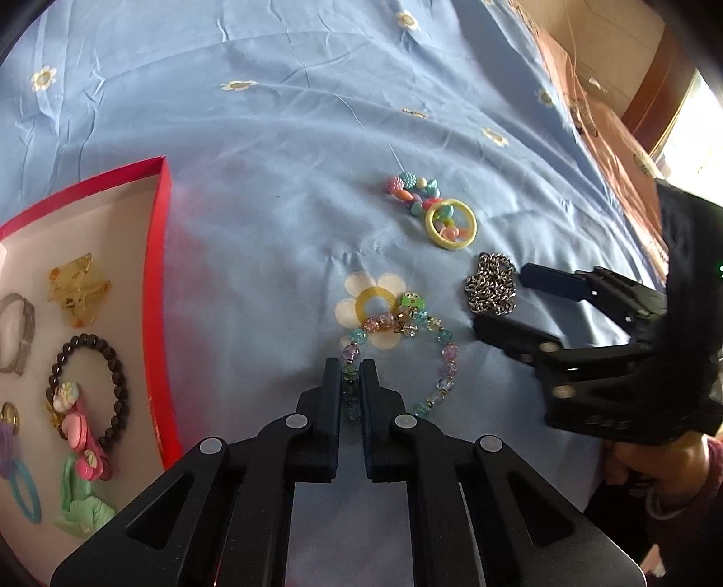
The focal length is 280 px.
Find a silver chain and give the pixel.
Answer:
(492, 289)

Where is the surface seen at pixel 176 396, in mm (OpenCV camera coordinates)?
(-79, 46, 104)

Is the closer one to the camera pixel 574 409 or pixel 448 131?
pixel 574 409

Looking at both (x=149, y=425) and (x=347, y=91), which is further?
(x=347, y=91)

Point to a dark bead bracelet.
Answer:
[90, 388]

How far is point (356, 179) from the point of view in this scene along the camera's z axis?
0.191m

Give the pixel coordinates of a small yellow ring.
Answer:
[430,226]

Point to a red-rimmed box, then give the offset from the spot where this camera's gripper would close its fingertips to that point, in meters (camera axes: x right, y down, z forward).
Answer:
[156,289], offset (-0.097, -0.039, -0.014)

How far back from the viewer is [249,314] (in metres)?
0.131

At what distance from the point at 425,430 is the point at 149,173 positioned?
8.78 inches

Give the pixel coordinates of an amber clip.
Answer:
(77, 289)

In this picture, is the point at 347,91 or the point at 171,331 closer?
the point at 171,331

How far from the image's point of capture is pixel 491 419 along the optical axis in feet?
0.386

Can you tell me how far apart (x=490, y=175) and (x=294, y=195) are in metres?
0.188

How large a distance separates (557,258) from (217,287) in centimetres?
26.0

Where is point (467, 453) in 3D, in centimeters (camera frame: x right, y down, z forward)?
(3.5, 4.6, 6.8)

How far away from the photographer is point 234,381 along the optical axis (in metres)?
0.113

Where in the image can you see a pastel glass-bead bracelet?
(445, 361)

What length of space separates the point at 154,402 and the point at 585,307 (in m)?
0.280

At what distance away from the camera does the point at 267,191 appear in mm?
173

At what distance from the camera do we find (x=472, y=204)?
20.1 centimetres

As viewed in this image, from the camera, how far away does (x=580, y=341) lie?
0.492 ft

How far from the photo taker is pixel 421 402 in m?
0.120
